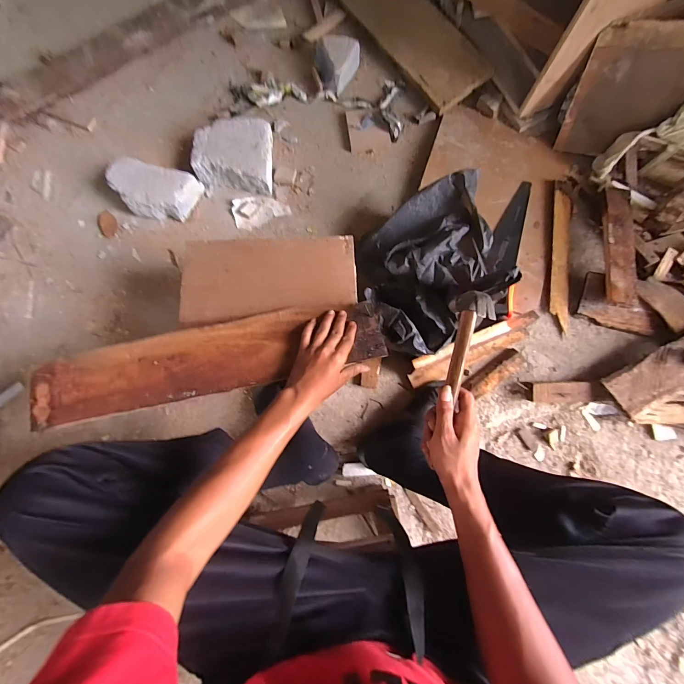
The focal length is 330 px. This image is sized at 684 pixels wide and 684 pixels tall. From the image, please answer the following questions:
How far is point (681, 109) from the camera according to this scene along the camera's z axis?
2.502 ft

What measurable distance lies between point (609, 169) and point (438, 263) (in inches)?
23.45

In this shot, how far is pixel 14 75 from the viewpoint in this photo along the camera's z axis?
36.95 inches

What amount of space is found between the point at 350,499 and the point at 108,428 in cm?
56.4

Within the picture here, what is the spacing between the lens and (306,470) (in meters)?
0.64

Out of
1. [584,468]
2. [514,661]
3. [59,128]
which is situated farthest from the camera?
[59,128]

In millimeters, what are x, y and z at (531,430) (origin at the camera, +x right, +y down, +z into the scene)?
(457, 214, 786)

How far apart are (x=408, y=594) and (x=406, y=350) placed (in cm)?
38.6

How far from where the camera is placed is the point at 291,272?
2.013 feet

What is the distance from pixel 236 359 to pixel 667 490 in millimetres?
1022

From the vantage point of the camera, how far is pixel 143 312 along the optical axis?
0.81m

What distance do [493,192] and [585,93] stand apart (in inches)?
12.41

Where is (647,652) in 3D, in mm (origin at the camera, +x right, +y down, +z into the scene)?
(667, 678, 711)

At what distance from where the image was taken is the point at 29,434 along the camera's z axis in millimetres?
746

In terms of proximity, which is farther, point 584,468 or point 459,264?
point 584,468

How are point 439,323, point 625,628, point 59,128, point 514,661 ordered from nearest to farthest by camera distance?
point 514,661 → point 625,628 → point 439,323 → point 59,128

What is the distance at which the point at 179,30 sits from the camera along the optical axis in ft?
3.26

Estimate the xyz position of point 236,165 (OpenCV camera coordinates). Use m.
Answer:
(-0.271, -0.454, 0.834)

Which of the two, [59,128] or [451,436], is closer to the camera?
[451,436]

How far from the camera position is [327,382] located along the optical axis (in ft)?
1.65

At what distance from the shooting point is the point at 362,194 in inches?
34.89

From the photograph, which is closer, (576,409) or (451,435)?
(451,435)

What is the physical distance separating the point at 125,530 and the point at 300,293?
0.44 m
